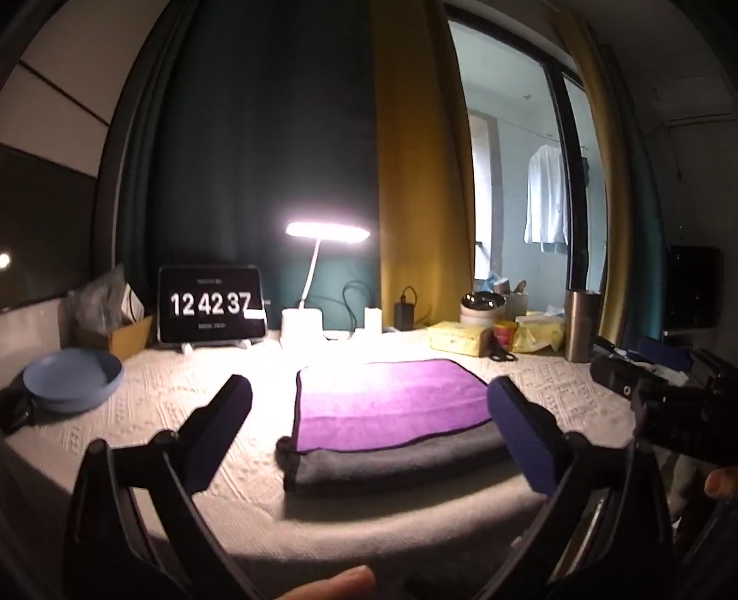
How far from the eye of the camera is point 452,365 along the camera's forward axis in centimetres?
50.9

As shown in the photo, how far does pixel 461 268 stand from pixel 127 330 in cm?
79.8

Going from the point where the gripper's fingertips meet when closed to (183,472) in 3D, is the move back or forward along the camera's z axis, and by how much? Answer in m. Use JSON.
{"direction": "back", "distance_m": 0.074}

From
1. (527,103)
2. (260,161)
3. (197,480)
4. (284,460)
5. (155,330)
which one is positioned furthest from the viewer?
(527,103)

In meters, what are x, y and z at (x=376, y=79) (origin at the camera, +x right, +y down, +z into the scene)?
(0.027, -0.599, 0.603)

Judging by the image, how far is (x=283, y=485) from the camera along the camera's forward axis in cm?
19.0

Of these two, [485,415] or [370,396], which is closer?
[485,415]

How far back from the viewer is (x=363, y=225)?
678 millimetres

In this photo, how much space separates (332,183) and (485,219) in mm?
2163

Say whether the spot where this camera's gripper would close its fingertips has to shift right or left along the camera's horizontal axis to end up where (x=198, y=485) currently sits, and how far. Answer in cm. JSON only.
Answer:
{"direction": "left", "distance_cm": 5.2}

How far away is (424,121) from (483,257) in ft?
6.793

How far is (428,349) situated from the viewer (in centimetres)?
61.9

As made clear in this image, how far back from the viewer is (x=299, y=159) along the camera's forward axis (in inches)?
23.85

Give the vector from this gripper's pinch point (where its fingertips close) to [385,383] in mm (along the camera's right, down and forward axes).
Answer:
(30, 100, 305)

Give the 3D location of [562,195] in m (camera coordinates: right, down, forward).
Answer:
(1.372, -0.718, 1.533)

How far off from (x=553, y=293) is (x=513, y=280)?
0.423 metres

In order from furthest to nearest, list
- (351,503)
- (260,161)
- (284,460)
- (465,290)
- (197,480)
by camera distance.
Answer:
(465,290)
(260,161)
(284,460)
(351,503)
(197,480)

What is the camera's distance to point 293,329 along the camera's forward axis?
2.007 ft

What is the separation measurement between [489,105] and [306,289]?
2.772 meters

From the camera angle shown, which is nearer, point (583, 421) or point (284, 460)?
point (284, 460)

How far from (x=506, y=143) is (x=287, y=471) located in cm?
297.6

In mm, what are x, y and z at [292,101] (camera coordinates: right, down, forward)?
(-186, -497, 568)

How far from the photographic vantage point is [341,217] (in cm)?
65.7

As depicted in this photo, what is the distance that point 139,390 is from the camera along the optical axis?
0.991ft

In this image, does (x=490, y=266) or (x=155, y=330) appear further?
(x=490, y=266)

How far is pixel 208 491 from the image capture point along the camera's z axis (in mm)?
173

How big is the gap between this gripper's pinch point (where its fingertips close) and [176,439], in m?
0.089
